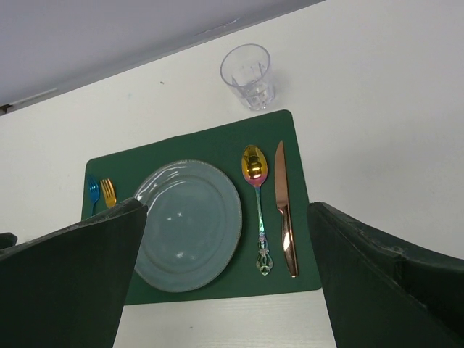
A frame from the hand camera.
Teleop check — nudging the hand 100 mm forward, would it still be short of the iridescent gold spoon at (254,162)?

yep

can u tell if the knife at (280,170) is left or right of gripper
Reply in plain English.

The answer is right.

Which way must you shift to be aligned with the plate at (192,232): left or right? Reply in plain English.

Should be left.

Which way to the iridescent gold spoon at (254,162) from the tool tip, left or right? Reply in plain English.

For the iridescent gold spoon at (254,162), it's right.

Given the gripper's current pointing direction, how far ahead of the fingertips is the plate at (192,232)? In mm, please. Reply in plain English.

Roughly 150 mm.

